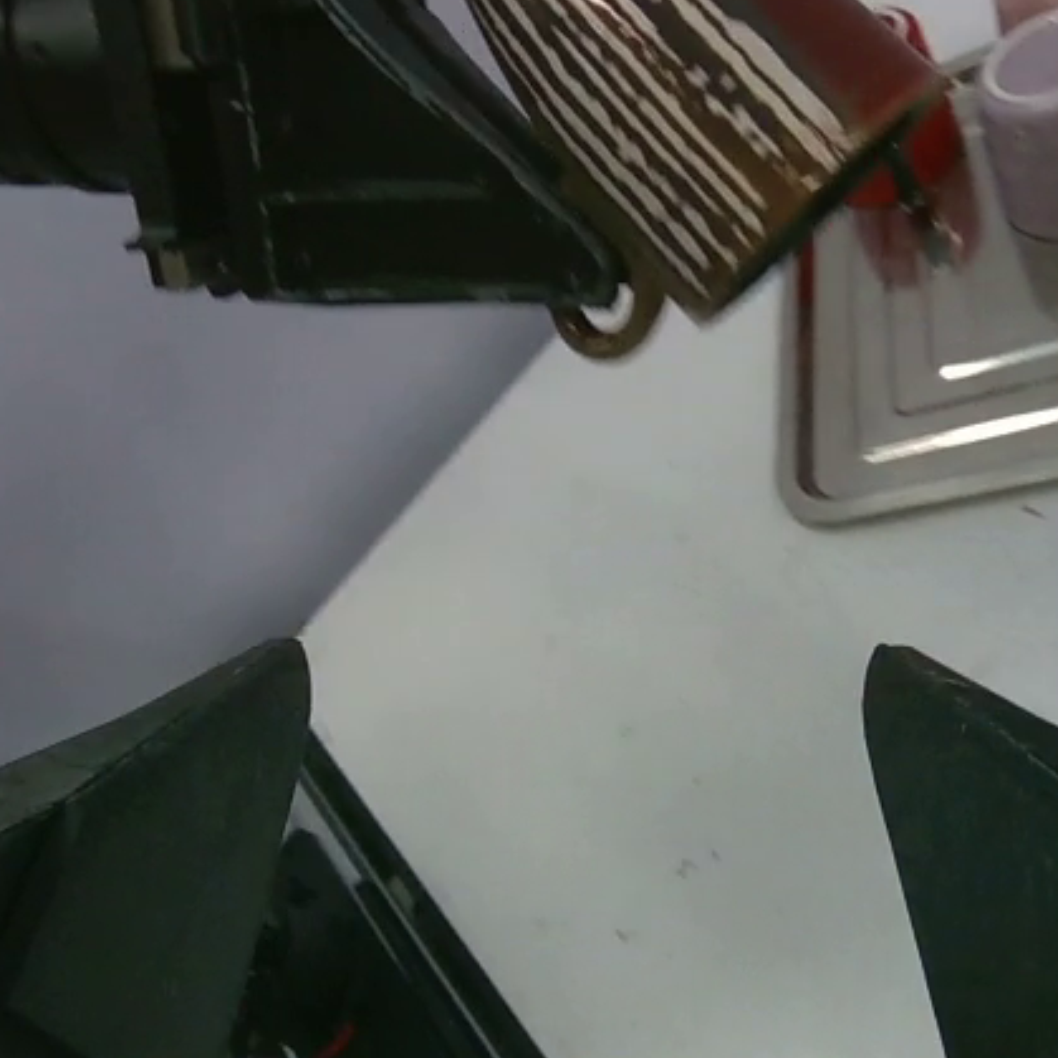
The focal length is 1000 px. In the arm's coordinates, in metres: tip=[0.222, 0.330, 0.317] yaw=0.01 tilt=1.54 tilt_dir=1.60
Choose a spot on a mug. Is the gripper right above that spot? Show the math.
Mug: pixel (715, 92)
Going straight down, the gripper lands at: (1037, 1044)
Error right in the picture ≈ 0.039 m (as if seen from straight overhead; perspective puts the point's pixel left of the landing spot)
Error up in the picture ≈ 0.096 m
Picture right, in the arm's axes = (cos(yaw), sin(yaw)) = (cos(0.01), sin(0.01)) = (1.000, 0.010)
Picture up, in the arm's axes = (-sin(yaw), cos(yaw)) = (-0.010, 1.000)
Move = error right × picture right + error up × picture up = 0.039 × (1.000, 0.010) + 0.096 × (-0.010, 1.000) = (0.038, 0.096) m
Target = tip + move = (0.222, 0.330) + (0.038, 0.096) = (0.260, 0.426) m
Length of the move = √(0.038² + 0.096²) = 0.103 m
Lined up (within 0.02 m)? 0.103 ≥ 0.02, so no
